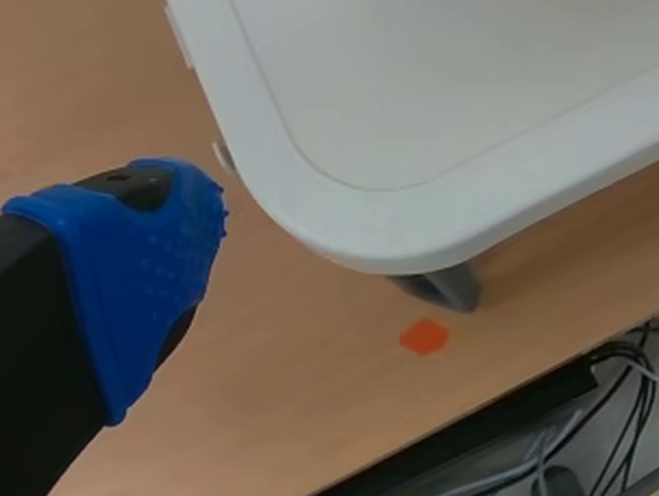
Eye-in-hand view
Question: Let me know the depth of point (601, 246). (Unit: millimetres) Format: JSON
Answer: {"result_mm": 472}

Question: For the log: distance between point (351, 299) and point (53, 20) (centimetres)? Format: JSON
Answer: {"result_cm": 29.0}

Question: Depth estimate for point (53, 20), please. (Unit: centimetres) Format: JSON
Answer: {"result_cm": 60.9}

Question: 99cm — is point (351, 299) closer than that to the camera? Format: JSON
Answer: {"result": true}

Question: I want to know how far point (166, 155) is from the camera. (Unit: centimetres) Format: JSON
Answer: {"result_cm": 56.4}

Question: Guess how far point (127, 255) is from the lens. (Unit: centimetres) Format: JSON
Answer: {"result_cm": 10.0}

